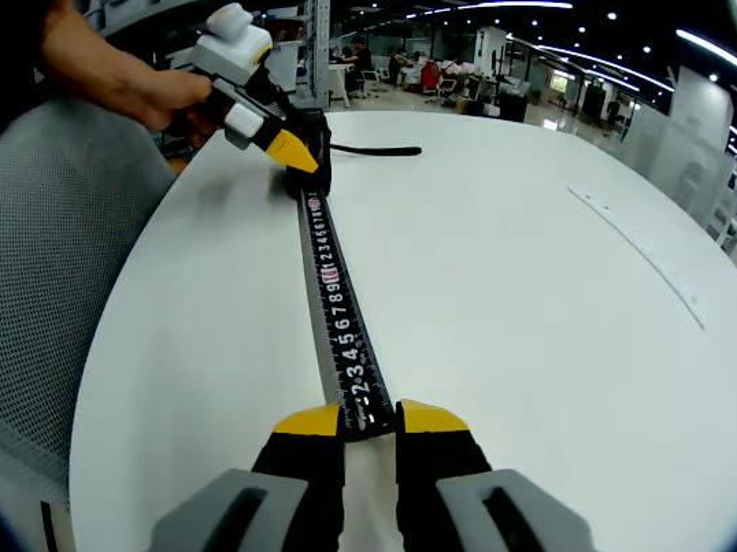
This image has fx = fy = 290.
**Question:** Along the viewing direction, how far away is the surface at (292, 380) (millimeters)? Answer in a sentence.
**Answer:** The surface at (292, 380) lies at roughly 148 millimeters from the camera.

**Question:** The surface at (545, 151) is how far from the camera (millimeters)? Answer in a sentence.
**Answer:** The estimated depth of the surface at (545, 151) from the camera is 509 millimeters.

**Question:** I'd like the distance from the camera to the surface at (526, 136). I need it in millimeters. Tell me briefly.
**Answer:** The depth of the surface at (526, 136) is 587 millimeters.

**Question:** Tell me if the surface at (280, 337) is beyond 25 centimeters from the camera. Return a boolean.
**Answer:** False

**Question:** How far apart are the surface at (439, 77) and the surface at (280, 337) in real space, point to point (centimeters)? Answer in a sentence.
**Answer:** The vector from the surface at (439, 77) to the surface at (280, 337) has a length of 547.4 centimeters.

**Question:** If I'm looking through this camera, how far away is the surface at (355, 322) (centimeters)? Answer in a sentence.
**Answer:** In camera coordinates, the surface at (355, 322) has a depth of 16.5 centimeters.

